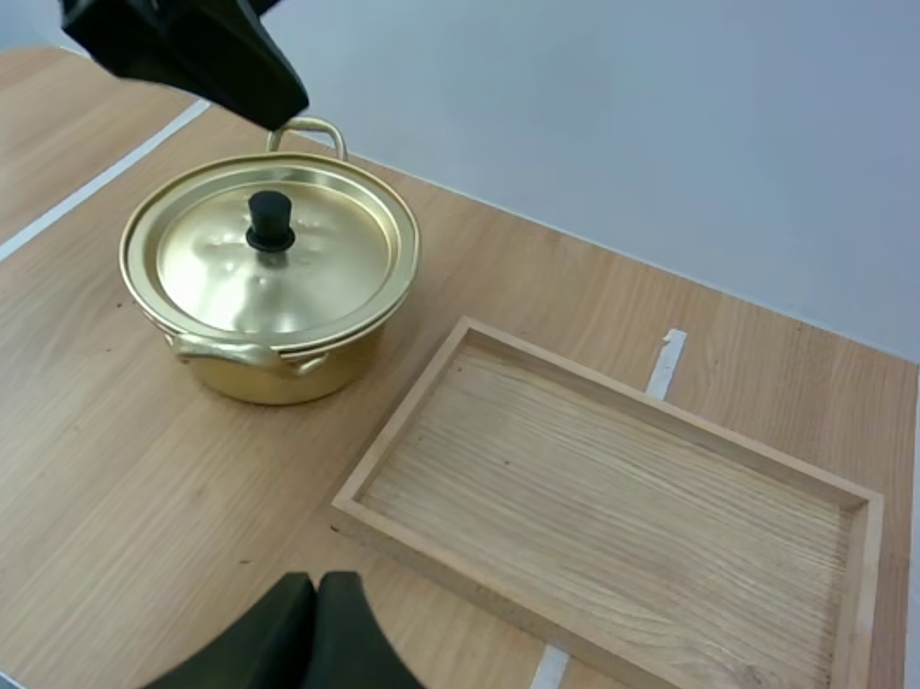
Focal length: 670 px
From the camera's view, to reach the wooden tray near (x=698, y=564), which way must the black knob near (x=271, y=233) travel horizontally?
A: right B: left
A

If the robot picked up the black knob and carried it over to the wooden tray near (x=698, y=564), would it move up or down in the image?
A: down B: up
A

